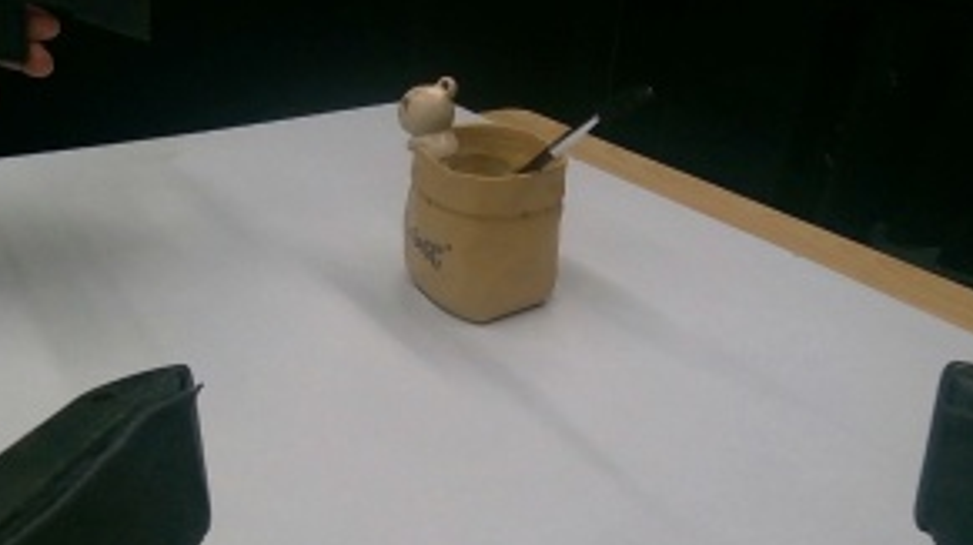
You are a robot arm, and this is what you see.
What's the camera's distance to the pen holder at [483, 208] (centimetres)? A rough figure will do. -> Measured from the camera, the pen holder at [483, 208] is 33 centimetres away.
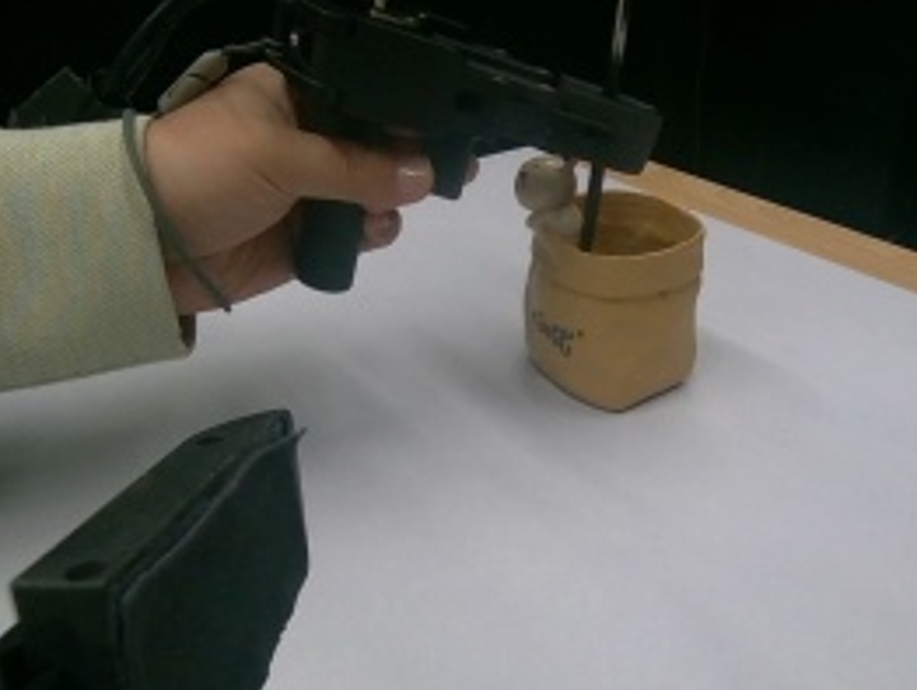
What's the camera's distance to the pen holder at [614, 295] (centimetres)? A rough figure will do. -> Measured from the camera, the pen holder at [614, 295] is 31 centimetres away.
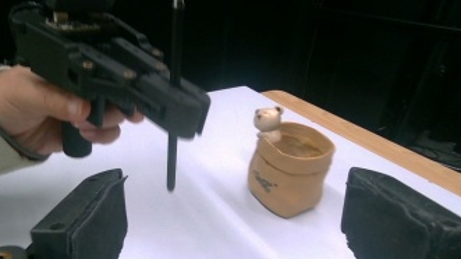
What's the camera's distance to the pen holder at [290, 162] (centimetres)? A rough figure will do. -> Measured from the camera, the pen holder at [290, 162] is 28 centimetres away.
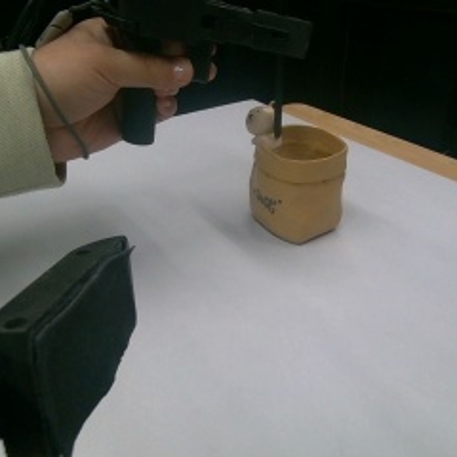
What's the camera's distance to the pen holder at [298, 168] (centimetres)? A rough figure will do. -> Measured from the camera, the pen holder at [298, 168] is 31 centimetres away.
